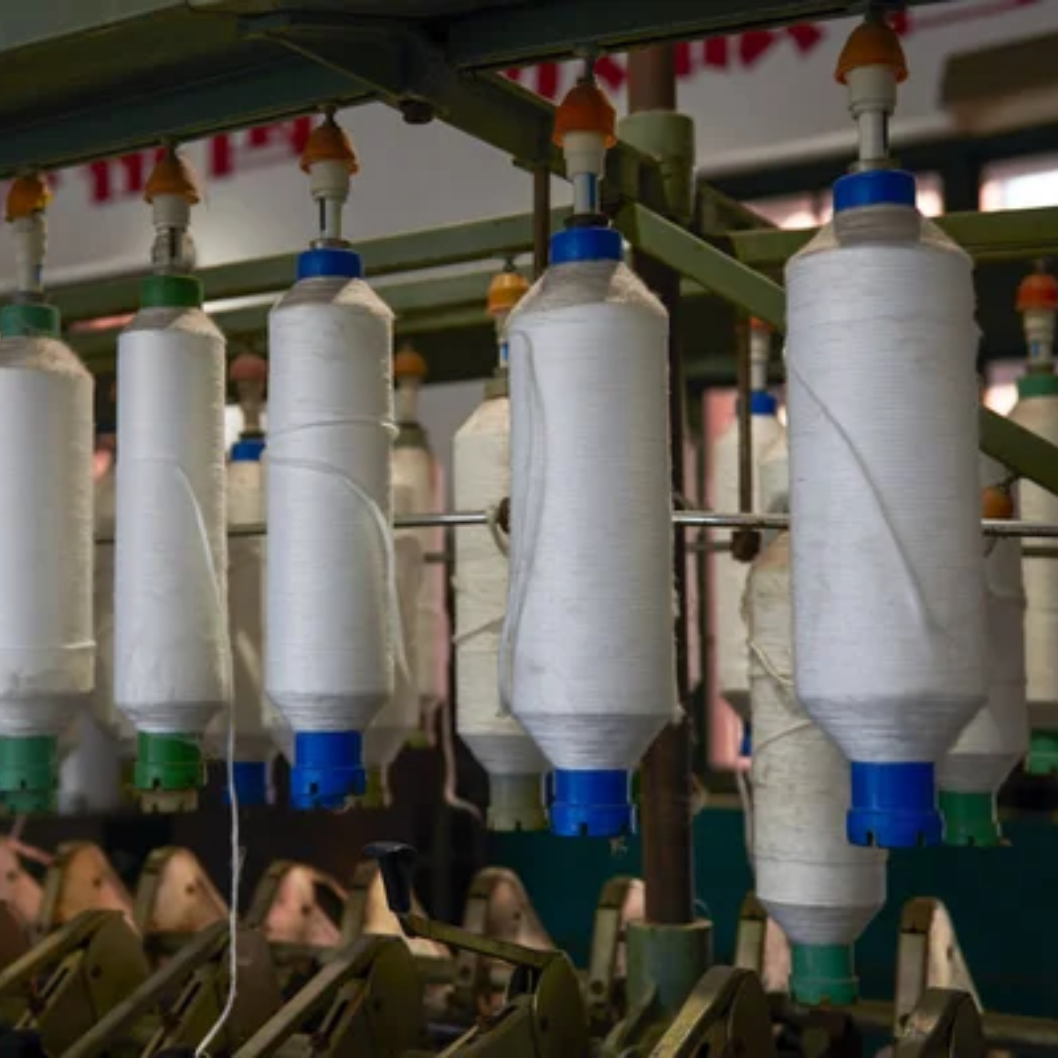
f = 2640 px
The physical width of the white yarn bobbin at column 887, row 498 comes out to 0.11 m.
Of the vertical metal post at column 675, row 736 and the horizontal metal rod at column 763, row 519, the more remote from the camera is the vertical metal post.
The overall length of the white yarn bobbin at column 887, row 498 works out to 0.39 m.
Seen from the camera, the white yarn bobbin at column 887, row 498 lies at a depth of 1.51 m.
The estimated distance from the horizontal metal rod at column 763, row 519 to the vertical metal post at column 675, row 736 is 0.38 m.
